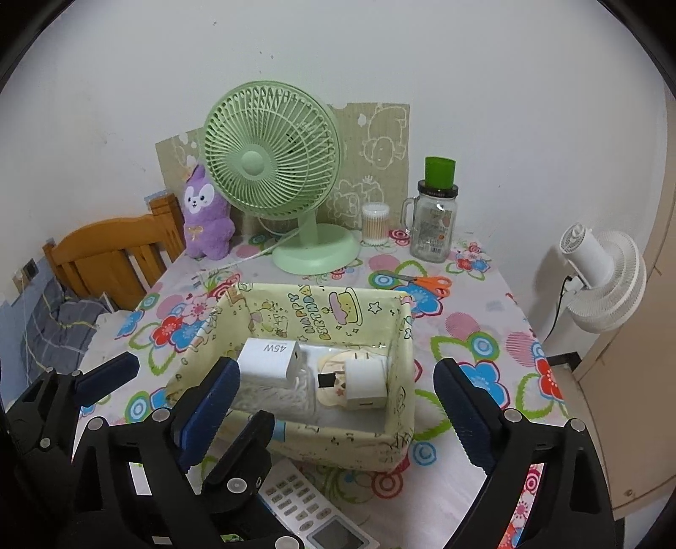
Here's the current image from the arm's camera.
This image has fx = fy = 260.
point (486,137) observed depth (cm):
42.7
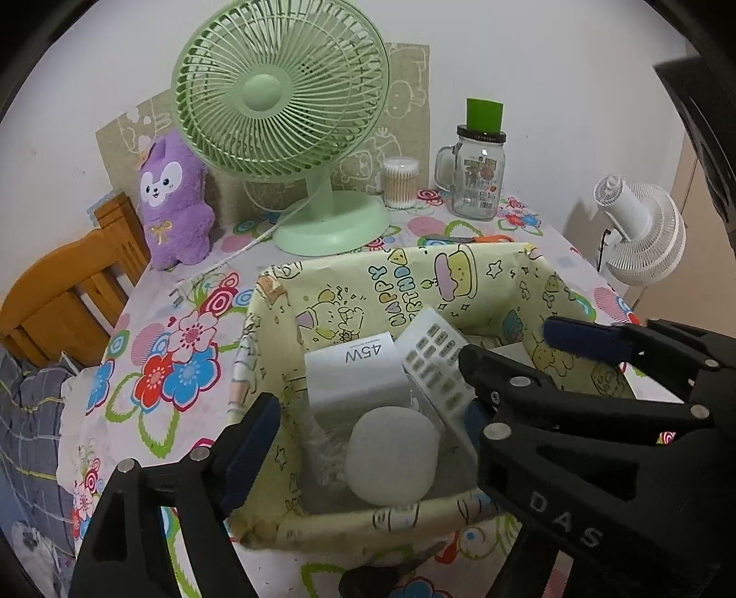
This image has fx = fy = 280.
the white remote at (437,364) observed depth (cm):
18.0
